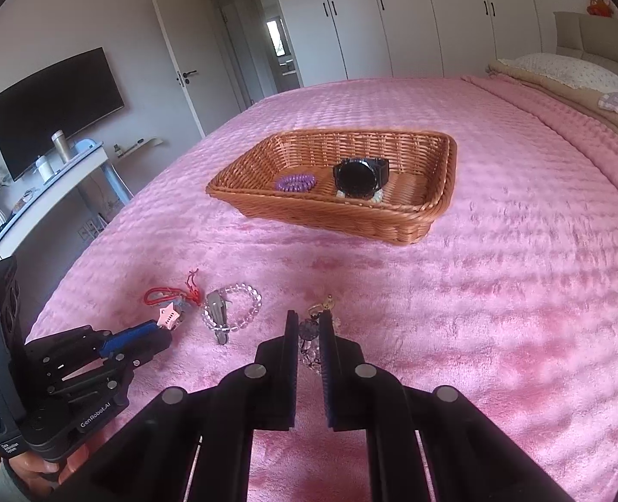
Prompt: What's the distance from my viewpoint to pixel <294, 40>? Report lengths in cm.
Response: 155.9 centimetres

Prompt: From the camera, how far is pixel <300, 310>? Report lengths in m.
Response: 0.218 metres

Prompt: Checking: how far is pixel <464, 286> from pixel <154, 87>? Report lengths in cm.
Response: 234.7 centimetres

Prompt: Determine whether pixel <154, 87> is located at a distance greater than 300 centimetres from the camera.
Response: No

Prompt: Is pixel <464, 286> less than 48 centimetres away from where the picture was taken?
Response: Yes

